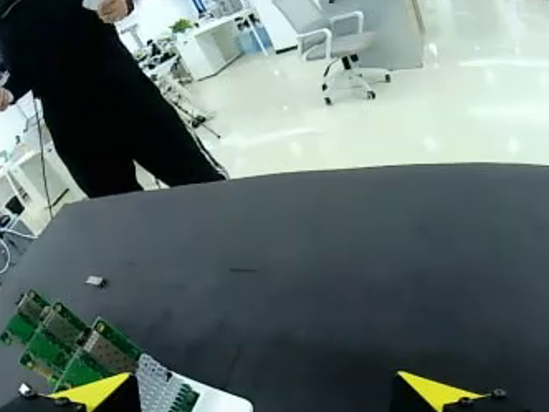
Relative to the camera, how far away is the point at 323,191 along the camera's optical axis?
0.448 m

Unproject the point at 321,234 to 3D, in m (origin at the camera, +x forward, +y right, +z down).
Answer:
(0.389, 0.053, 0.031)

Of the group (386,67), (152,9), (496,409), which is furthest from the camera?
(152,9)

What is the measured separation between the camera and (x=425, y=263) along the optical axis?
30.3cm

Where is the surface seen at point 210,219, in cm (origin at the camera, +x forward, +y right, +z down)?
(50.4, -9.2, 1.8)

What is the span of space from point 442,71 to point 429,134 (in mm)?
956

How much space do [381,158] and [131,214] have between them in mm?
1477

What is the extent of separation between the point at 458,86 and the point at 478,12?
88.51 inches

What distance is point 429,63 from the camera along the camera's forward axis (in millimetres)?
2565

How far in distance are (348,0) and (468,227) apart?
262.4 centimetres

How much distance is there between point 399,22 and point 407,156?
4.364 feet

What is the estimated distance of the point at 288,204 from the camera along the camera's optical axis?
0.454 m

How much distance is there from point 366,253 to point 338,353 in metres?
0.110

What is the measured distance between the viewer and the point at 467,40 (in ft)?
8.925

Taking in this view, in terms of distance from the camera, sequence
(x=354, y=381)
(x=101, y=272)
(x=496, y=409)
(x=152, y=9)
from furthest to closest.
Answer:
(x=152, y=9), (x=101, y=272), (x=354, y=381), (x=496, y=409)

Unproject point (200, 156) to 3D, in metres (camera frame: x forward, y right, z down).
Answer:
(1.247, -0.265, -0.184)

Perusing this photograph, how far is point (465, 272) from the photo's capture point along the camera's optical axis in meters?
0.277

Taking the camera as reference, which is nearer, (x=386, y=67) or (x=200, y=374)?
(x=200, y=374)

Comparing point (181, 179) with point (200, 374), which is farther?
point (181, 179)

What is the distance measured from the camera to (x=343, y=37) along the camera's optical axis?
7.798 ft

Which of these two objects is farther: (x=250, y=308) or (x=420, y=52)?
(x=420, y=52)

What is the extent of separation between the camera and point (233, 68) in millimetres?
4638

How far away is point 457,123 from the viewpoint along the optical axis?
1806 millimetres
